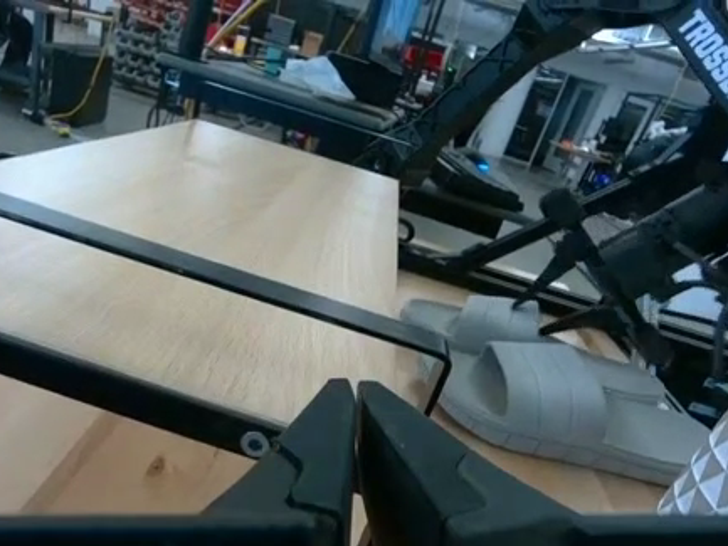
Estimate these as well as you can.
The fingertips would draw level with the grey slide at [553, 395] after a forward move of 29 cm.
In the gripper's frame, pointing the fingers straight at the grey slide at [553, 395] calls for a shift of 19 cm to the right and 16 cm down.
